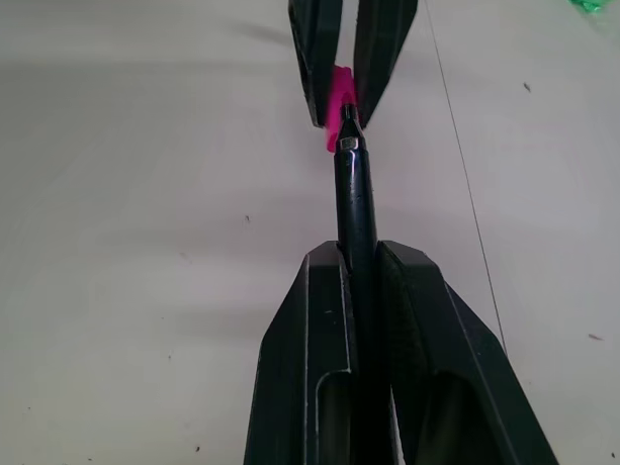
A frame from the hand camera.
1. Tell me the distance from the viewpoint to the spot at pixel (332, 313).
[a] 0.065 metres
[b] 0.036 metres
a
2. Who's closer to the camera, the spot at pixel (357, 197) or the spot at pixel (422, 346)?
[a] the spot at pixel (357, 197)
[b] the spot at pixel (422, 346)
b
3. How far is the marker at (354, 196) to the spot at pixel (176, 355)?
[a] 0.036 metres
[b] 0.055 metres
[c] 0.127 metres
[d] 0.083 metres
c
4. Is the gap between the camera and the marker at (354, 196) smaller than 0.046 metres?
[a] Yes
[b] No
b
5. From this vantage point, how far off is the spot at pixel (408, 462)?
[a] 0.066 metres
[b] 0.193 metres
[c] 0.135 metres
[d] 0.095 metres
a
